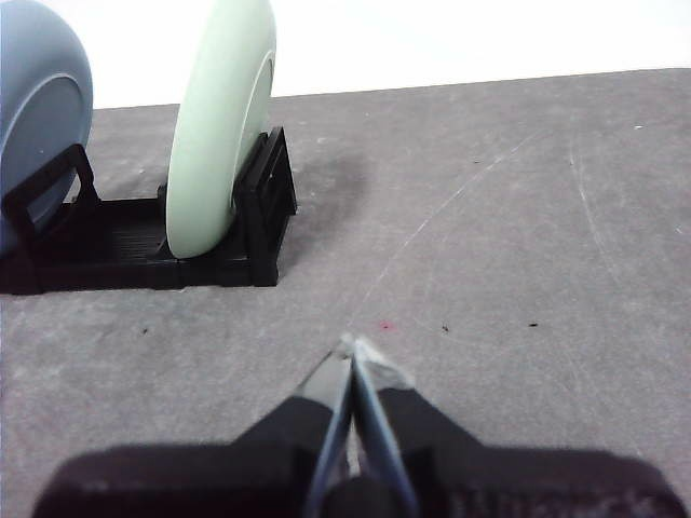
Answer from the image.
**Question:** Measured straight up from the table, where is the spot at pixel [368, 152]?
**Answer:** about 0.0 cm

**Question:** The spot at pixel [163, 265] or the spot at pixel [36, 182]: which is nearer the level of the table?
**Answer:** the spot at pixel [163, 265]

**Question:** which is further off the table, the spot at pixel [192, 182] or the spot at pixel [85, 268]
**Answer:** the spot at pixel [192, 182]

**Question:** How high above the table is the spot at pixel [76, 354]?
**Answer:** about 0.0 cm

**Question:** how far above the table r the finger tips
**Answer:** about 11.5 cm

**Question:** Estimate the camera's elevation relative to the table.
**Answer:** about 21.3 cm

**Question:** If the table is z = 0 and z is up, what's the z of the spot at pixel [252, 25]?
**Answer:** about 16.6 cm

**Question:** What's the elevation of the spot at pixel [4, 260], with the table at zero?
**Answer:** about 2.6 cm

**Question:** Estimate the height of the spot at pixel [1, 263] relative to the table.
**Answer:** about 2.6 cm

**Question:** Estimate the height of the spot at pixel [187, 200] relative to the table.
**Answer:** about 8.9 cm

